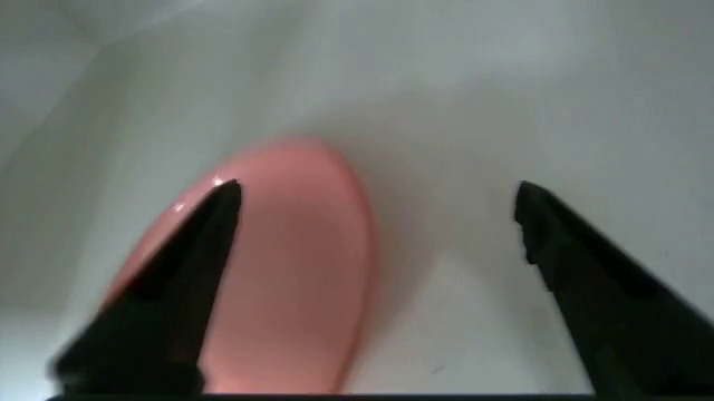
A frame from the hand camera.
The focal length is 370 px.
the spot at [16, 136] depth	19.0 in.
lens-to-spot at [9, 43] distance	18.6 in.
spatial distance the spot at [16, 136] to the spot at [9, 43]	4.7 in.
